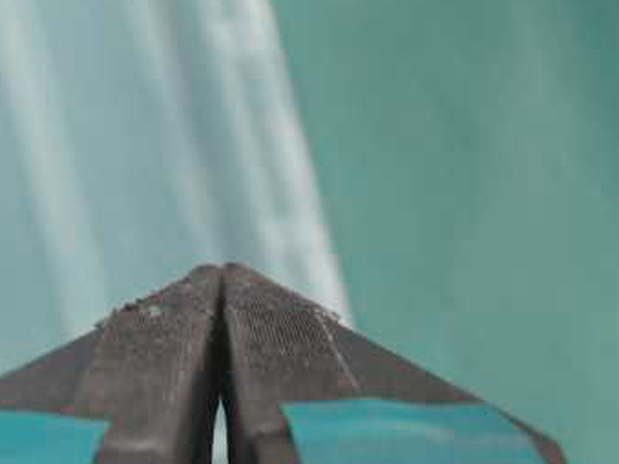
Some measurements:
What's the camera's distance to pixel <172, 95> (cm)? about 37.4 cm
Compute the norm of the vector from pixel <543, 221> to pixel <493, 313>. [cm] about 3.3 cm
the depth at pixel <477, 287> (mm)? about 370 mm
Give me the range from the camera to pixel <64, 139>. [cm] about 37.2 cm
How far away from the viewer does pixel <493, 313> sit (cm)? about 36.9 cm
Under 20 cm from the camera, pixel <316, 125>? no
